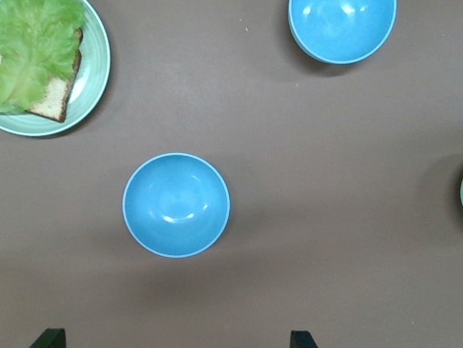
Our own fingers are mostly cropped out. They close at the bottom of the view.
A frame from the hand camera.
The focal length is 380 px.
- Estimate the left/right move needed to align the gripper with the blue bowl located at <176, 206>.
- Centering the tool tip on the blue bowl located at <176, 206> calls for a sideways translation of 27 mm to the left.
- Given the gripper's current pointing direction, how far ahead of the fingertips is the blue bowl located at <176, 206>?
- Measured along the approach axis, the fingertips are short of the blue bowl located at <176, 206> by 352 mm.
